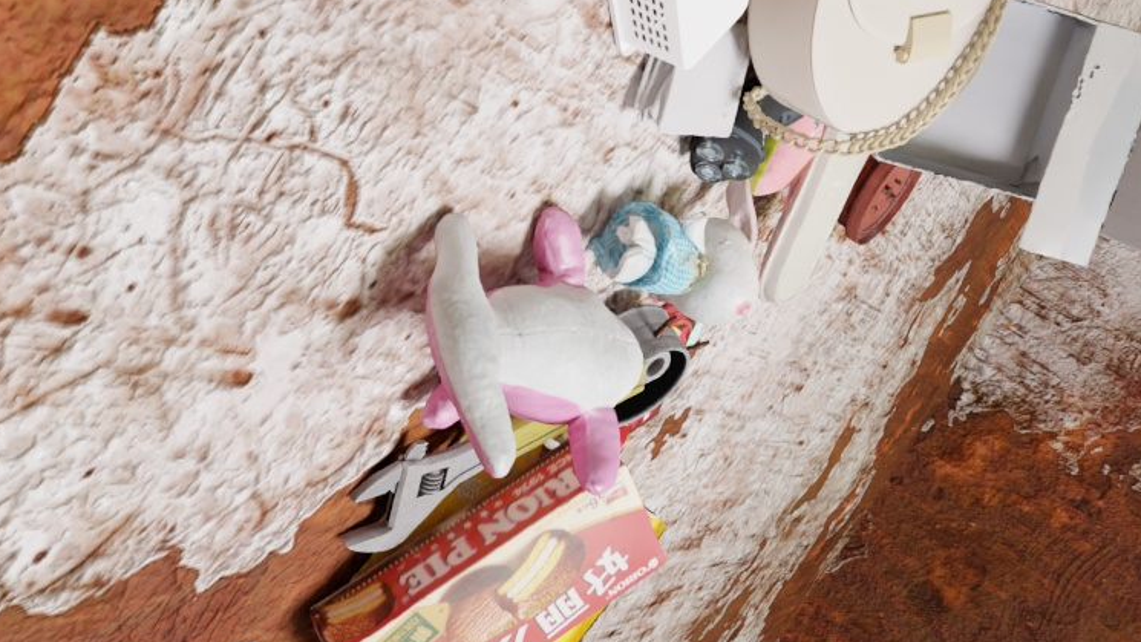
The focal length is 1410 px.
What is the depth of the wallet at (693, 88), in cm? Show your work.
Edges: (633, 80), (745, 80)
True size ~ 7.5 cm
Size in the image = 745 - 633 = 112 px
Distance from the camera = focal length * true size / size in the image = 1410 * 7.5 / 112 = 94.4 cm
